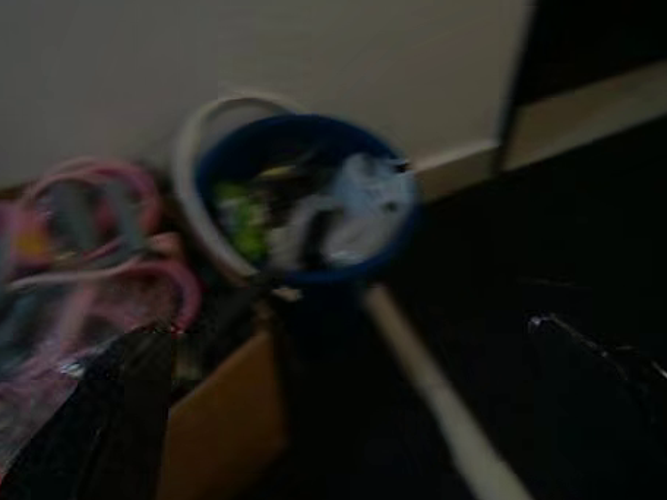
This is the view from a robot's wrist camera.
Seen from the camera, the spot at pixel (x=22, y=239) lies at a depth of 63.4 centimetres.
The range from the camera to the spot at pixel (x=214, y=316) is 66.9 centimetres.
Between the spot at pixel (x=59, y=350) and the spot at pixel (x=486, y=144), the more distant from the lens is the spot at pixel (x=486, y=144).
A straight line from the spot at pixel (x=22, y=239) to the spot at pixel (x=59, y=350) would be 12.4 centimetres long.
The picture puts the spot at pixel (x=187, y=364) at a depth of 63.2 centimetres.
Given the spot at pixel (x=293, y=233) and the spot at pixel (x=129, y=417), the farther one from the lens is the spot at pixel (x=293, y=233).
Measured in 3D, the distance from the spot at pixel (x=293, y=233) to the spot at pixel (x=486, y=144) is 56.0 centimetres.
The spot at pixel (x=129, y=417) lies at a distance from the spot at pixel (x=214, y=316) of about 60.1 centimetres.
